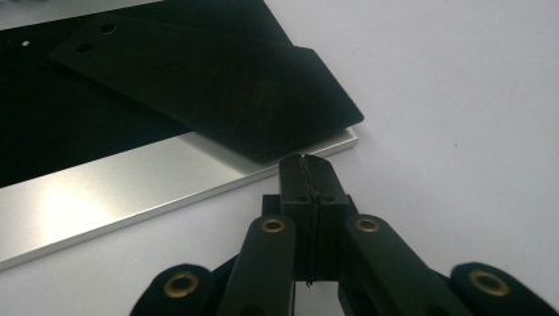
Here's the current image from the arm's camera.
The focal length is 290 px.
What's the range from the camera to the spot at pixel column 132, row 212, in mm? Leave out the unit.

108

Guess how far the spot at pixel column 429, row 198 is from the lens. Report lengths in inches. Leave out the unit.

5

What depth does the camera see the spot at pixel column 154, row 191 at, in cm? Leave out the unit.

11

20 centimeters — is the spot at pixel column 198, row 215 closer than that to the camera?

Yes

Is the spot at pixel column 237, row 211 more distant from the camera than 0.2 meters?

No

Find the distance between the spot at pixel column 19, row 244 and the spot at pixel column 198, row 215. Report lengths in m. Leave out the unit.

0.06

